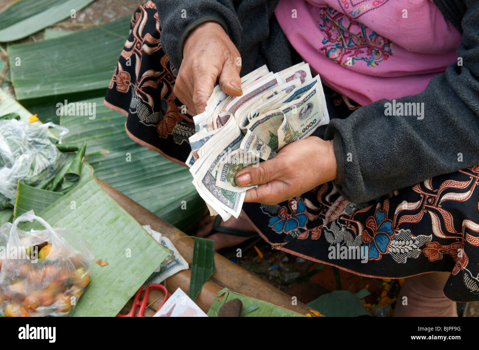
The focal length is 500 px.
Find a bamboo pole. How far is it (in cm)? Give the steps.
Pixel: (221, 264)
Opposite edges: (97, 180), (309, 312)
Apparent size = sqrt((309 - 97)^2 + (312 - 180)^2) = 250 px
True size: about 39.1 cm
Distance from the camera = focal length * true size / apparent size = 500 * 39.1 / 250 = 78.2 cm
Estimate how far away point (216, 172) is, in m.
0.639
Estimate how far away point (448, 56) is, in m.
0.662
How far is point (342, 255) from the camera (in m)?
0.727
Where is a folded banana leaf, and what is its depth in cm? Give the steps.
Pixel: (105, 246)
Opposite edges: (82, 164), (128, 299)
Apparent size = sqrt((128 - 82)^2 + (299 - 164)^2) = 143 px
True size: about 22.3 cm
Distance from the camera = focal length * true size / apparent size = 500 * 22.3 / 143 = 78.0 cm
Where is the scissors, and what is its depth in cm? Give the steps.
Pixel: (144, 300)
Opposite edges: (116, 316), (163, 285)
Apparent size = sqrt((163 - 116)^2 + (316 - 285)^2) = 56 px
True size: about 8.4 cm
Distance from the camera = focal length * true size / apparent size = 500 * 8.4 / 56 = 75.0 cm
